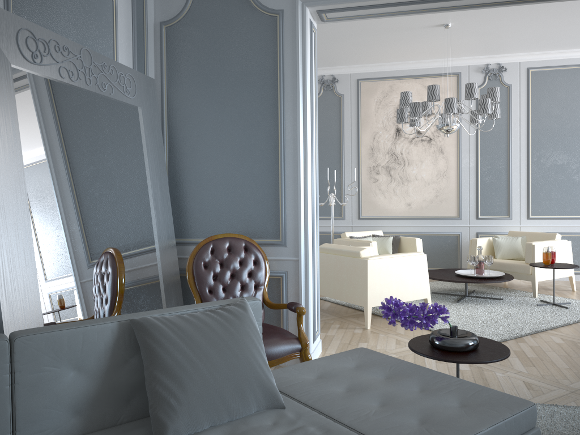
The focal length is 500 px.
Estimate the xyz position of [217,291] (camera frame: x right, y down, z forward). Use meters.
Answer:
(-0.41, 0.47, 2.81)

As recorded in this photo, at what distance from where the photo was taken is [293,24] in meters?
3.05

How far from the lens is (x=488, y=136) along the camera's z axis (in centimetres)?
622

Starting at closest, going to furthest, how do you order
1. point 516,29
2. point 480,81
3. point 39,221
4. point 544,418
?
point 39,221
point 544,418
point 516,29
point 480,81

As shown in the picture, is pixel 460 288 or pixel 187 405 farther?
pixel 460 288

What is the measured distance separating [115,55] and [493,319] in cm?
346

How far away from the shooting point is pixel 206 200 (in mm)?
3202

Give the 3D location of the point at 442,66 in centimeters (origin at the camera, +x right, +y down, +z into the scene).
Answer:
(192, -179, 632)

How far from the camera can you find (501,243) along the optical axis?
5644mm

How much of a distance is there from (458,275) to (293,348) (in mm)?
2968

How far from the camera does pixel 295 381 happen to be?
71.9 inches

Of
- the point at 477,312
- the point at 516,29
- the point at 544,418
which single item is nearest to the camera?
the point at 544,418

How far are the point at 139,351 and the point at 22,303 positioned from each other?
2.12 ft

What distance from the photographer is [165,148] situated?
325 cm

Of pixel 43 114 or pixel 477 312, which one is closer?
pixel 43 114

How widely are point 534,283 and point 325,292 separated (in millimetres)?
2224

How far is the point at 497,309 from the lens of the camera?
452 centimetres

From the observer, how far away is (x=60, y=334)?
140 cm

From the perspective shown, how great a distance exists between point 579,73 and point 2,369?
658 centimetres

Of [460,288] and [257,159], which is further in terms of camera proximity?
[460,288]

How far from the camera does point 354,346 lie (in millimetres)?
3489

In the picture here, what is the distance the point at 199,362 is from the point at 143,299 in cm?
138

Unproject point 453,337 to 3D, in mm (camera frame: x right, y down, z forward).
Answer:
(694, 546, 2133)
